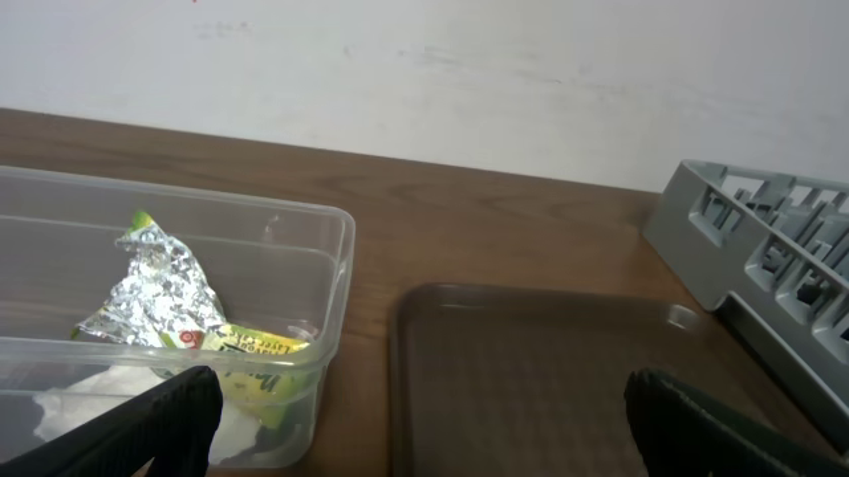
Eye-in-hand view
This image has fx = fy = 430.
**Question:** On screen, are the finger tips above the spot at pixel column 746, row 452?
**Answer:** Yes.

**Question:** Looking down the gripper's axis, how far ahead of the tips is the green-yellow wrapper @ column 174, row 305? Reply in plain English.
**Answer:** Along the tool axis, the green-yellow wrapper @ column 174, row 305 sits beyond the tool tip by 13.6 centimeters.

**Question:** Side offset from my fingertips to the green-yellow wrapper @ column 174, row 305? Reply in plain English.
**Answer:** To be in line with the green-yellow wrapper @ column 174, row 305, the fingertips should slide 14.7 centimeters to the left.

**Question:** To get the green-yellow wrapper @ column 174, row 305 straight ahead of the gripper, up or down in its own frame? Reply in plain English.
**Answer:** For pointing at the green-yellow wrapper @ column 174, row 305, the required vertical shift in the gripper's frame is down.

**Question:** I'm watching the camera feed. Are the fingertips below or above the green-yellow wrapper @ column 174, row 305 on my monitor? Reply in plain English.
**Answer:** In the image, the fingertips are below the green-yellow wrapper @ column 174, row 305.

